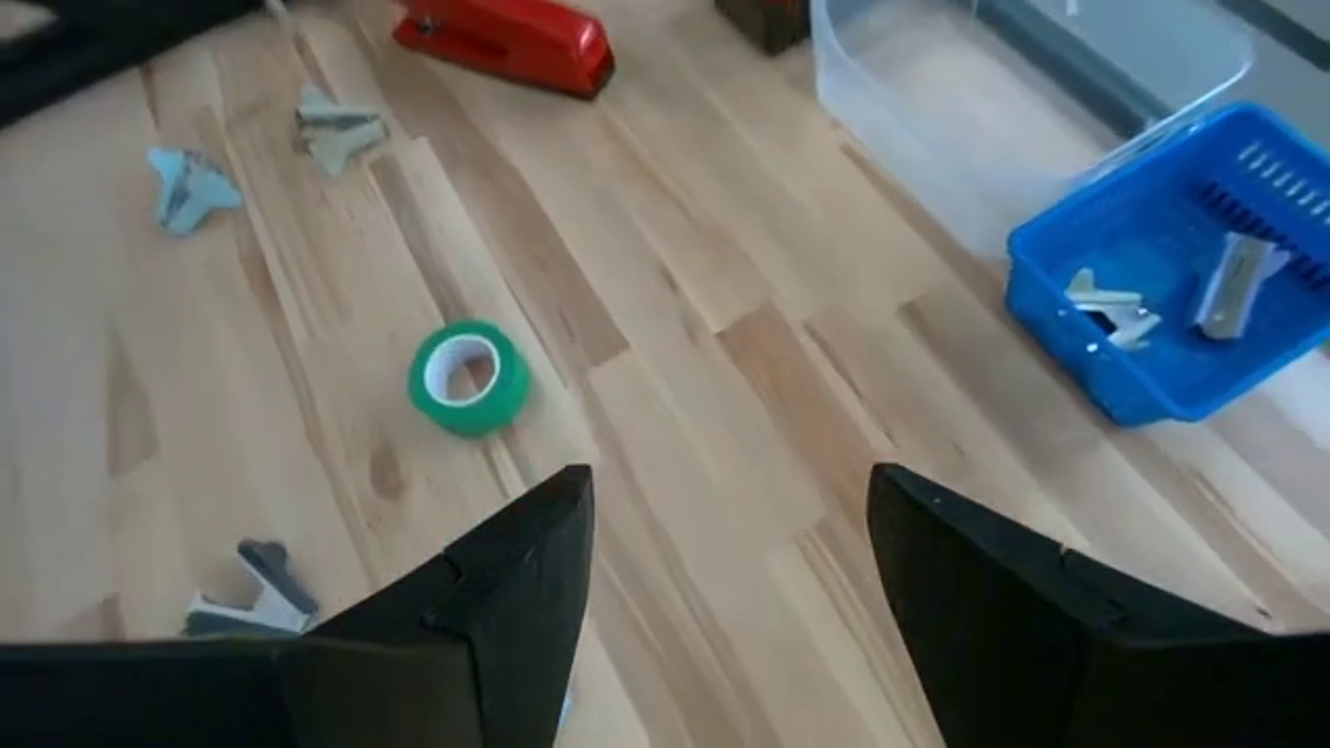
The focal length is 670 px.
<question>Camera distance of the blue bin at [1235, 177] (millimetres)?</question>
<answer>353 millimetres</answer>
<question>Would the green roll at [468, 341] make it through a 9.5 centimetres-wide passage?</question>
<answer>yep</answer>
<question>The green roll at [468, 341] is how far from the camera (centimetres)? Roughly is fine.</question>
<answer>38 centimetres</answer>
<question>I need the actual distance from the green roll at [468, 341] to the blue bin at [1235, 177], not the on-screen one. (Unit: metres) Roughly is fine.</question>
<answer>0.42 metres</answer>
